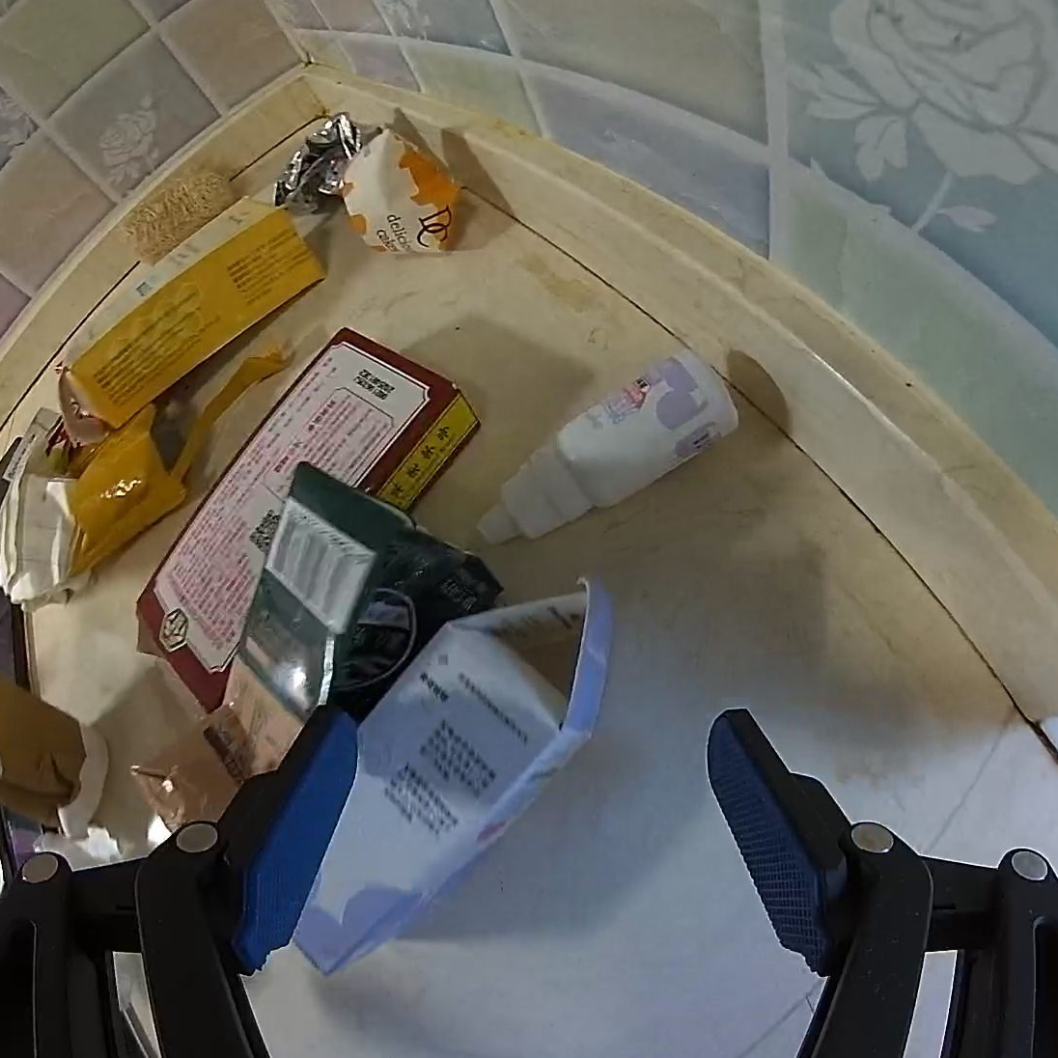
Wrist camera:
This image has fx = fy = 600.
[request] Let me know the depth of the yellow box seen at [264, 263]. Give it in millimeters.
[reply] about 178 mm
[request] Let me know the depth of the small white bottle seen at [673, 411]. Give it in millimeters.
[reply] about 125 mm
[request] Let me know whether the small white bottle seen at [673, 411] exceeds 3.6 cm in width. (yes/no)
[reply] no
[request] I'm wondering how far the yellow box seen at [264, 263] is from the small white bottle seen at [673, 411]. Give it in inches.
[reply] about 6.1 in
